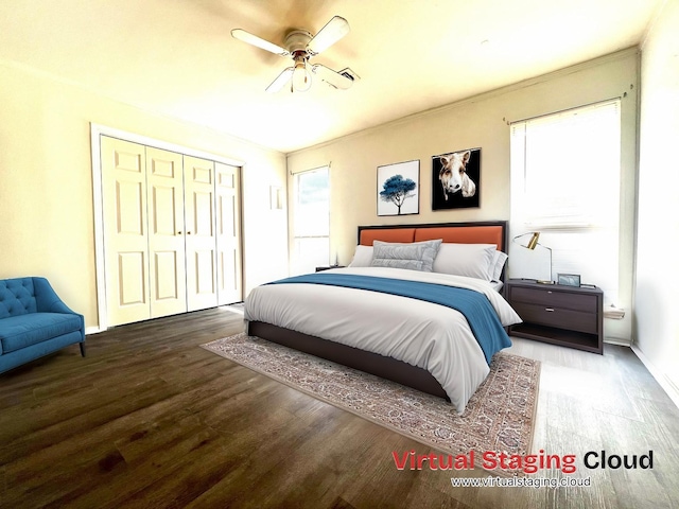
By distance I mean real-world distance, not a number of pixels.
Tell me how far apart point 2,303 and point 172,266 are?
5.37ft

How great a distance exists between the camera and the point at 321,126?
4250 millimetres

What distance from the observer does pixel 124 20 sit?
7.03ft

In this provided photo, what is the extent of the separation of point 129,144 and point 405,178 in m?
3.65

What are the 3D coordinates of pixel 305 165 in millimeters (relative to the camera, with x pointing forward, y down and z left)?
(5250, -1657, 645)

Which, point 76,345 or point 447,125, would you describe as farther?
point 447,125

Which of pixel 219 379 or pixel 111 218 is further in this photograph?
pixel 111 218

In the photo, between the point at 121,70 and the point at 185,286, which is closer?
the point at 121,70

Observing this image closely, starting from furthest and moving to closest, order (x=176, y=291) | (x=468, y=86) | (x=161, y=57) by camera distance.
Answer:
(x=176, y=291), (x=468, y=86), (x=161, y=57)

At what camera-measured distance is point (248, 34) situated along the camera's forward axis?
2.00 meters

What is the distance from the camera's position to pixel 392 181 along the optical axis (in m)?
4.23

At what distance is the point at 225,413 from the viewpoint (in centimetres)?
173

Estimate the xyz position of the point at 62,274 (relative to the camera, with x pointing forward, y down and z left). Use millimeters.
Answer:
(3025, 212, 2990)

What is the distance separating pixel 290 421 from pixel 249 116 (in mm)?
3733

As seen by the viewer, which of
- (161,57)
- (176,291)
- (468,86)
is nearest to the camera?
(161,57)

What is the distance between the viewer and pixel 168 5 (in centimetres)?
202

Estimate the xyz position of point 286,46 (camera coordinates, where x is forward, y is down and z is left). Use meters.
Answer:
(2.39, -1.78, 0.45)

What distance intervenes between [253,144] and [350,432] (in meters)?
4.70

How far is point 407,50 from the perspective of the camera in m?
2.54

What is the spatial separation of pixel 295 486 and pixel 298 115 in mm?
3908

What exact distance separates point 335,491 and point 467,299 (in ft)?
4.91

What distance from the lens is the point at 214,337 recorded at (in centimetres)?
309

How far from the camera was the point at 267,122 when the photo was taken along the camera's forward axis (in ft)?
13.3
